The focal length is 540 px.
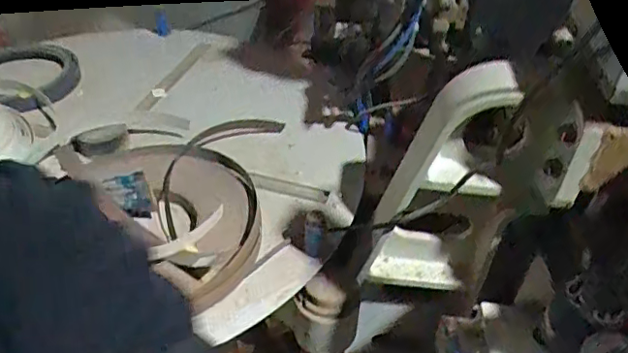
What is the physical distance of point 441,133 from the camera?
0.549m

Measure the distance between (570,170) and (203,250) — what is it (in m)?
0.387

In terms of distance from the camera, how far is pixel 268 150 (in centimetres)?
83.9

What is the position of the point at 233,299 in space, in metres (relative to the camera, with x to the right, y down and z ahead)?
(-0.087, 0.132, 0.586)

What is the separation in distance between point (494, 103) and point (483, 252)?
212 millimetres

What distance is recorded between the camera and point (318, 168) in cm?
76.7

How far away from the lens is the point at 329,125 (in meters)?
0.810

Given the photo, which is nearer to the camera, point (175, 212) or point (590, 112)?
point (590, 112)

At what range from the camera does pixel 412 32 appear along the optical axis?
678 millimetres

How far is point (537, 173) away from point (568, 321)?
5.91 inches

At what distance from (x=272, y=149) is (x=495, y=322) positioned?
40.9 cm

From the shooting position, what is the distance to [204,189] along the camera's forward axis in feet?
2.399

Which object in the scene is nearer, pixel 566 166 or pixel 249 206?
pixel 566 166

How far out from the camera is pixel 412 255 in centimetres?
69.7

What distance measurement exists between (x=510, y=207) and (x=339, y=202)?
8.34 inches

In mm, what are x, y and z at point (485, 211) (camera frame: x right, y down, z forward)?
(199, 41, 631)

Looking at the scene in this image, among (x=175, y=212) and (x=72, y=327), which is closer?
(x=72, y=327)

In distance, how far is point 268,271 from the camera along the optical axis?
633mm

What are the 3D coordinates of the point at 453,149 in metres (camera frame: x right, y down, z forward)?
(0.145, -0.028, 0.566)

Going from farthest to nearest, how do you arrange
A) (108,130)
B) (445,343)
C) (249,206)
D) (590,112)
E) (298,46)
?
(298,46), (108,130), (249,206), (445,343), (590,112)

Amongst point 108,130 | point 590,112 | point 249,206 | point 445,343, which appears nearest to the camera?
point 590,112

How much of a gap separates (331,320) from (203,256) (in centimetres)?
17.0

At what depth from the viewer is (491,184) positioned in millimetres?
555
